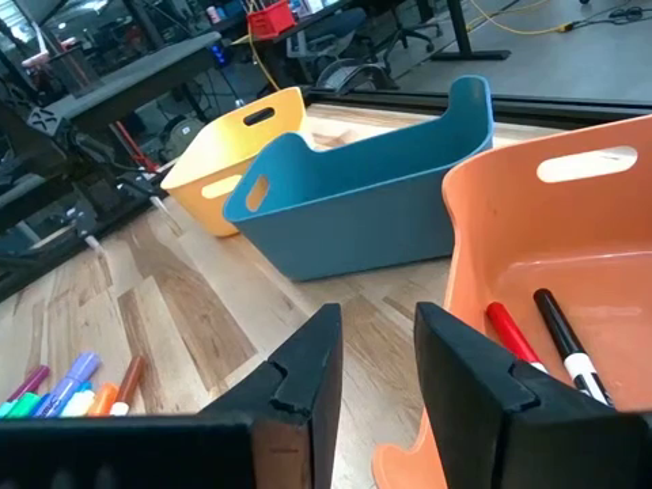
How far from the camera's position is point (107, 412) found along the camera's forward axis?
32.8cm

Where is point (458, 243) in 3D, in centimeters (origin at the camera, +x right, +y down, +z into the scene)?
(7.0, 0.0, 23.0)

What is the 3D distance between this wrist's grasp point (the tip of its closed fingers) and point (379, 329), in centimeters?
18.5

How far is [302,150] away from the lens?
425mm

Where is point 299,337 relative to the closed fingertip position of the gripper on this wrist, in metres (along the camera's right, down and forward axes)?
(-0.019, -0.001, -0.024)

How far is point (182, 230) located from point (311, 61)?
3.129m

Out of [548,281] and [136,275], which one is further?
[136,275]

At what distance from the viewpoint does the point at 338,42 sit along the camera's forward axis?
3441 mm

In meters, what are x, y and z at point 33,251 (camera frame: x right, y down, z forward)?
(-0.451, 0.012, 0.690)

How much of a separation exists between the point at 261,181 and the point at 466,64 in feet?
10.371

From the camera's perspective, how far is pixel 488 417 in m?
0.064

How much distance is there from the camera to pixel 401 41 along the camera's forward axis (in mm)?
3886

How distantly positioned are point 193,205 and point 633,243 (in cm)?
38.3

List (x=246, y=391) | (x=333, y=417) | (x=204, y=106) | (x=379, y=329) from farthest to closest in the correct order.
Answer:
(x=204, y=106), (x=379, y=329), (x=333, y=417), (x=246, y=391)

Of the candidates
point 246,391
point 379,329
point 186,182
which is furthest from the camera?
point 186,182

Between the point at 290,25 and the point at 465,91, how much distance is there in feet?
7.144

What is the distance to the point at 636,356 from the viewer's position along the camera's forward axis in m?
0.200

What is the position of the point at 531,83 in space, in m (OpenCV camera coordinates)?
(1.168, -0.913, 2.446)

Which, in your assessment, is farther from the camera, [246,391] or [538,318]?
[538,318]

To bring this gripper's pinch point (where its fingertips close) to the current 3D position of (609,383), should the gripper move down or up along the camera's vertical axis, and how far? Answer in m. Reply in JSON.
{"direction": "down", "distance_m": 0.045}

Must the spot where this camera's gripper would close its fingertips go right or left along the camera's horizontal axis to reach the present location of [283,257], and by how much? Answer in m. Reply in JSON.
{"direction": "left", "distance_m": 0.047}

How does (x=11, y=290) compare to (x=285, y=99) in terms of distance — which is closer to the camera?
(x=285, y=99)

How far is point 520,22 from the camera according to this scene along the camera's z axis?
3312mm

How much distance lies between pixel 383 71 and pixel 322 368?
2.214 feet

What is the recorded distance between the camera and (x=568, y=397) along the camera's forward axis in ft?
0.197

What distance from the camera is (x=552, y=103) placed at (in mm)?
385

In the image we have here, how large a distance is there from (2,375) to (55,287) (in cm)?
15.6
